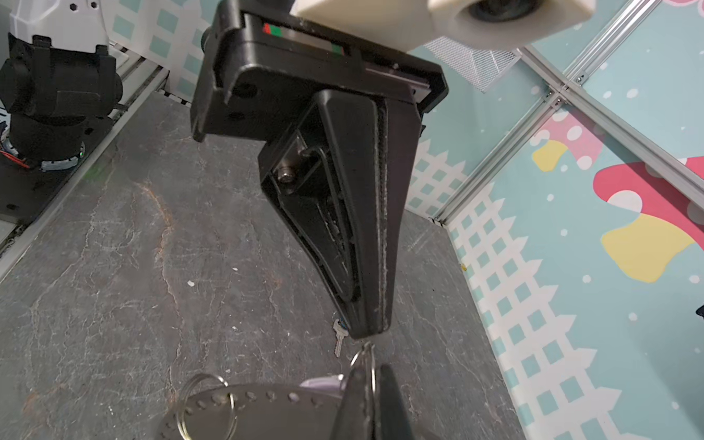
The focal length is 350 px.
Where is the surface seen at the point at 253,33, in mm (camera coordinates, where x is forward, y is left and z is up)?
(110, 31, 56)

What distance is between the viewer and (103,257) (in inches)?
15.90

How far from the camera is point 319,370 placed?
456 mm

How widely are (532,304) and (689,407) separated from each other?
26.1 cm

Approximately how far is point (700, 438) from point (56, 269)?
0.768m

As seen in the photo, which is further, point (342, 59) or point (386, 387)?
point (342, 59)

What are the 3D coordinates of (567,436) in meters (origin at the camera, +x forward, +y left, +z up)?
(0.567, -0.347, -0.324)

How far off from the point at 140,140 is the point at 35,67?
0.672 ft

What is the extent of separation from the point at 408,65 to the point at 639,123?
69.2 cm

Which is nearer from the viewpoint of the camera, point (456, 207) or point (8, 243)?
point (8, 243)

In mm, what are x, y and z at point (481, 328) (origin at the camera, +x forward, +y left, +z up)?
(710, -263, -203)

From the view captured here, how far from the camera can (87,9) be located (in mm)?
340

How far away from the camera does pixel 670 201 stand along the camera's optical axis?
0.532 metres

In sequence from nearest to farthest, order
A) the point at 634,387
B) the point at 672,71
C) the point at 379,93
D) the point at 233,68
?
1. the point at 233,68
2. the point at 379,93
3. the point at 634,387
4. the point at 672,71

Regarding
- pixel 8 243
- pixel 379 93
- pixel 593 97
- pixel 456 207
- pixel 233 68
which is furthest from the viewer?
pixel 456 207

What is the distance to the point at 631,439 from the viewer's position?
49.6 cm

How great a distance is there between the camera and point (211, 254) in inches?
18.83

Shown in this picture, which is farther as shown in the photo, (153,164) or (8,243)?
(153,164)

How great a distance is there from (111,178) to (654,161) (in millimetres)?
808

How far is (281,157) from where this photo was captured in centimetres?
14.1

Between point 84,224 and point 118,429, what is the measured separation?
21.4cm

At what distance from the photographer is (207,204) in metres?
0.528

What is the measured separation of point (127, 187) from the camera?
47.5 centimetres
